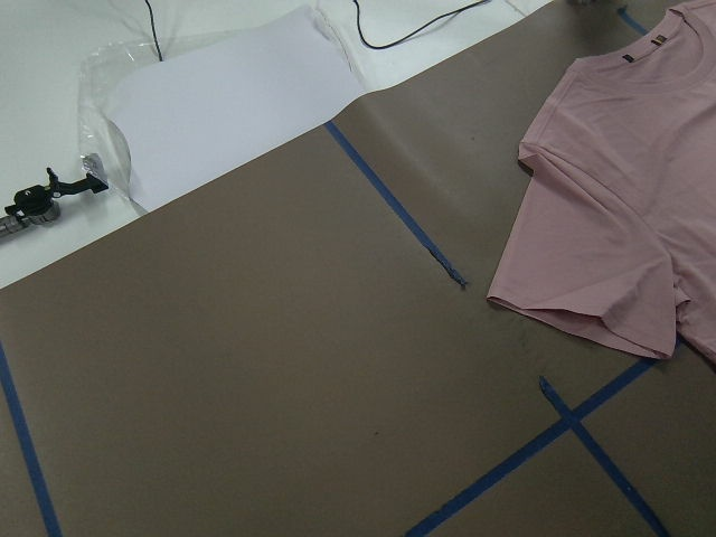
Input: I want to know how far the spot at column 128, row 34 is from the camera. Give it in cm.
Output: I'd estimate 83.2 centimetres.
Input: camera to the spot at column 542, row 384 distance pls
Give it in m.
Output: Roughly 0.452 metres from the viewpoint.
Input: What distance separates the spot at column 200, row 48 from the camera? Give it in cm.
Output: It's 79.1 centimetres away.
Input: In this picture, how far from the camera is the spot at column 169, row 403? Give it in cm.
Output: Looks like 46.1 centimetres.
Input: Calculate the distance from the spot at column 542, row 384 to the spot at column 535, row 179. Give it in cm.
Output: About 21.9 centimetres, straight-line.
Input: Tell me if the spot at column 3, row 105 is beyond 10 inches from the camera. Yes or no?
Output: Yes
